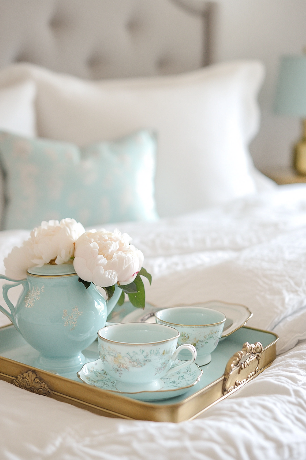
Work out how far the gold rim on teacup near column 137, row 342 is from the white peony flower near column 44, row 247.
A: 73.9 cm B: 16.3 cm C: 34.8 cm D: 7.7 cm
B
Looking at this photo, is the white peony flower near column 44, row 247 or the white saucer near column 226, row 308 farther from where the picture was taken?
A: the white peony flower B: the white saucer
B
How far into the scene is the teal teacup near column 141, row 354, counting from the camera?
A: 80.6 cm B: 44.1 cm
A
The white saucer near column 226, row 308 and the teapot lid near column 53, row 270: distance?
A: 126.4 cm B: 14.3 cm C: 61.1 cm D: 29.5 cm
D
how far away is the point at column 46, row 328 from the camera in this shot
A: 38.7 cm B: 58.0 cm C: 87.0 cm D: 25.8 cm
C
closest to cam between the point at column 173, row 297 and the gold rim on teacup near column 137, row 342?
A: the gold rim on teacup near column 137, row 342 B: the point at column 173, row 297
A
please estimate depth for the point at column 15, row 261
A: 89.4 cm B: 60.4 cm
A
